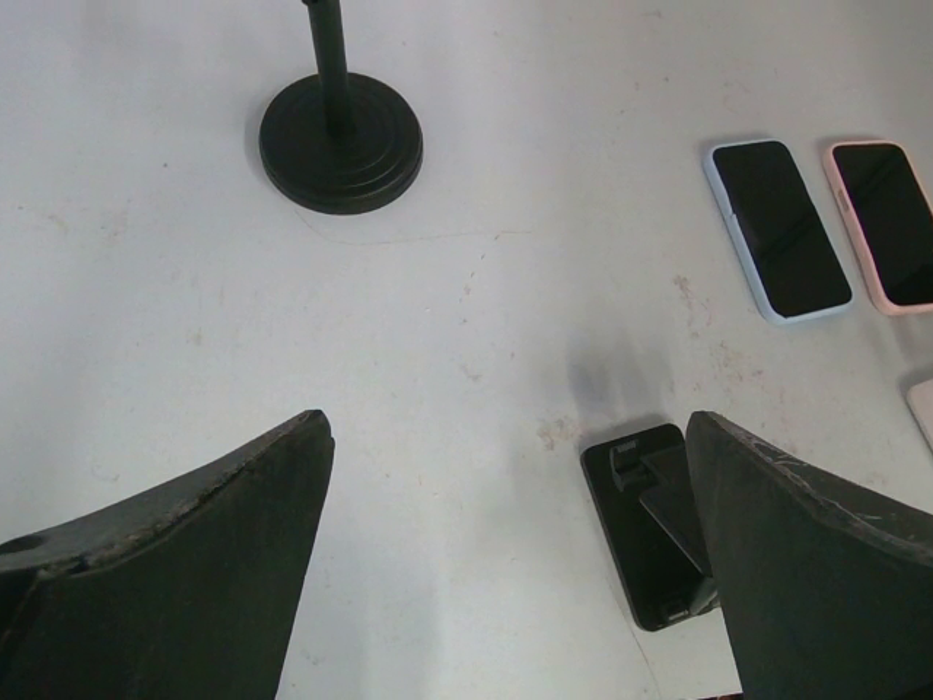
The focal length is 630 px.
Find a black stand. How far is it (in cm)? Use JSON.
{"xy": [338, 127], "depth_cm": 42.4}
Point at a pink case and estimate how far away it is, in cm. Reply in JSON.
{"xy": [888, 306], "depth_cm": 46.5}
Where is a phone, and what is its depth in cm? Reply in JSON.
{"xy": [910, 270], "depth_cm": 47.6}
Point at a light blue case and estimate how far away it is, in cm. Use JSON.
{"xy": [773, 317], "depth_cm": 44.9}
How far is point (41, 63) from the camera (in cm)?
43.5
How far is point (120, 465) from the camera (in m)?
0.357
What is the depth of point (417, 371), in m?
0.404
